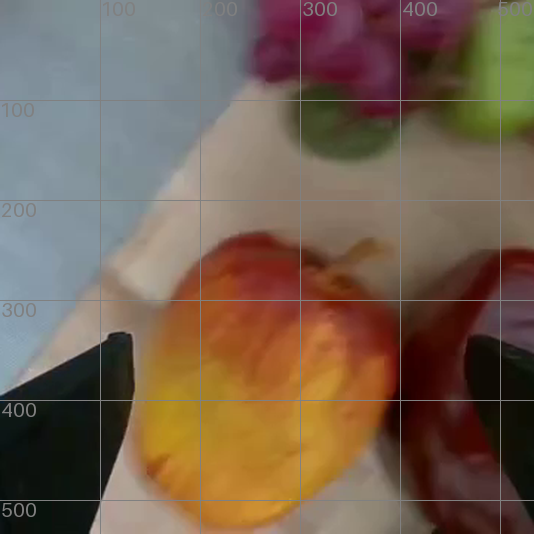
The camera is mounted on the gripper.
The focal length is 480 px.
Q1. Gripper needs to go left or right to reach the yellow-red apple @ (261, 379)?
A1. left

